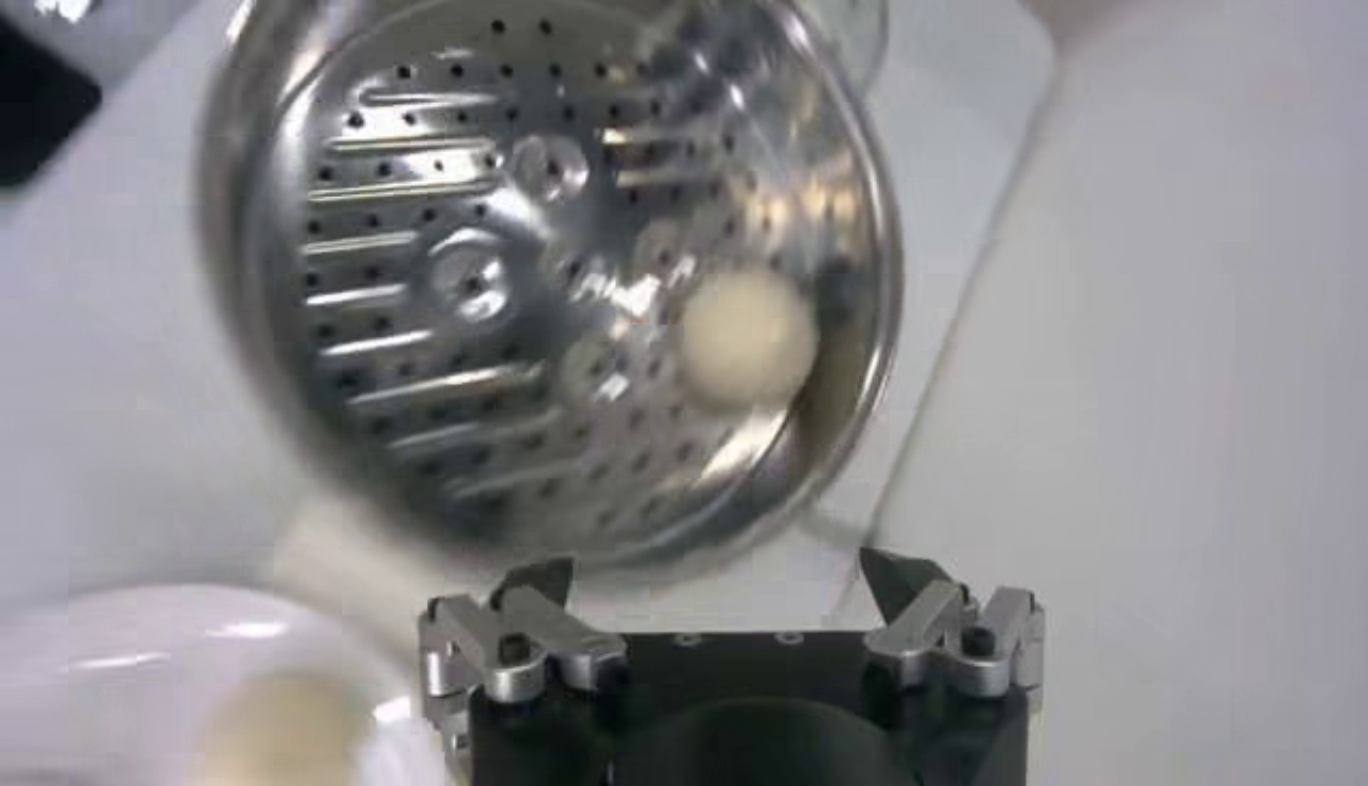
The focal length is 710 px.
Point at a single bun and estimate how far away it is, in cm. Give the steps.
Location: (749, 336)
Edge pixels: (749, 265), (749, 409)
Apparent size = 409 - 265 = 144 px
Physical size ≈ 7.2 cm
Depth = focal length × physical size / apparent size = 710 × 7.2 / 144 = 35.5 cm
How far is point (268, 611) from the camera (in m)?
0.400
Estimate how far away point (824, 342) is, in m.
0.363
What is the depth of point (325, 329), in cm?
31.1
